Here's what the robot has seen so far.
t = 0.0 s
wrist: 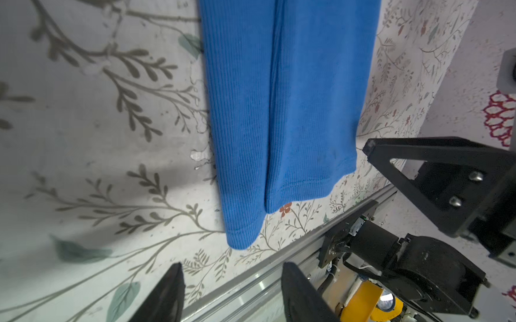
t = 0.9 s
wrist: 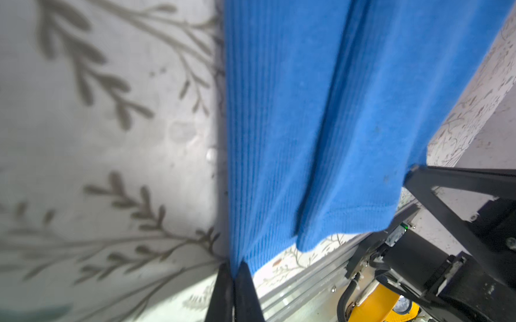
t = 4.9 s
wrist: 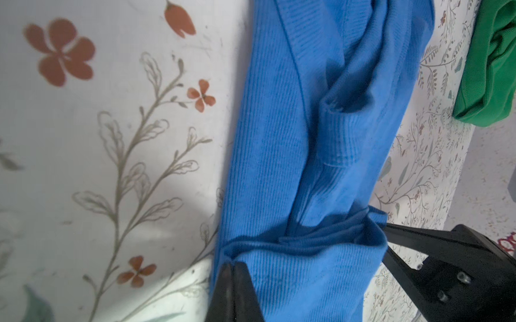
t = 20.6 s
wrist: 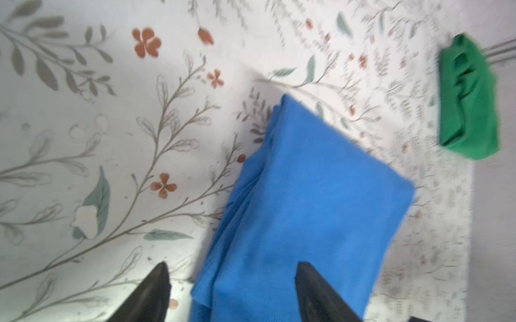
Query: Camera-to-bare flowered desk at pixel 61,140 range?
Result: 8.7 cm.
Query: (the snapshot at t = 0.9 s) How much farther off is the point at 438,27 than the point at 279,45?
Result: 3.2 cm.
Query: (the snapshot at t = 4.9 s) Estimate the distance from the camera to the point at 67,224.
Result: 6.0 cm.
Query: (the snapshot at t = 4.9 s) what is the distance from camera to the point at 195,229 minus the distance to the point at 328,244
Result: -4.0 cm.
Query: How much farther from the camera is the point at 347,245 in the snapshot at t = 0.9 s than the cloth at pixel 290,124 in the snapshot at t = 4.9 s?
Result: 12.0 cm.
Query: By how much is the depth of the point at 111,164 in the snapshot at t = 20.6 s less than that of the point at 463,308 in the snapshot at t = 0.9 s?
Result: 15.9 cm.
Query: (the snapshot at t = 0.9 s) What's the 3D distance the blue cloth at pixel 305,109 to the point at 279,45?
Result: 2.2 cm.
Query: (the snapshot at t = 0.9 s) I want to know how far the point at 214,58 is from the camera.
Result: 4.8 cm.
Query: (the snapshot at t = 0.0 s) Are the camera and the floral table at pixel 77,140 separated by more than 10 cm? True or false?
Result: False.
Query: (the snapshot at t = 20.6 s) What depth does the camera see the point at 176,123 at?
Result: 11.9 cm.
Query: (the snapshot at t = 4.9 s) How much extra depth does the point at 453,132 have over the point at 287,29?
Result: 25.4 cm.
